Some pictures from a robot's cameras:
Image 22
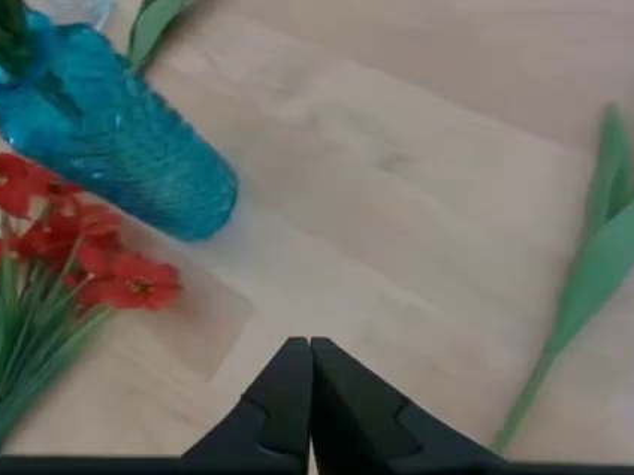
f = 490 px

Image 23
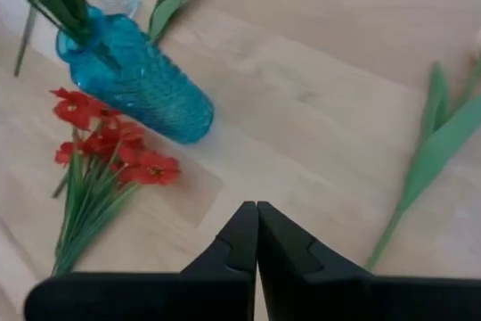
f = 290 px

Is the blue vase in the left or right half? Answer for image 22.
left
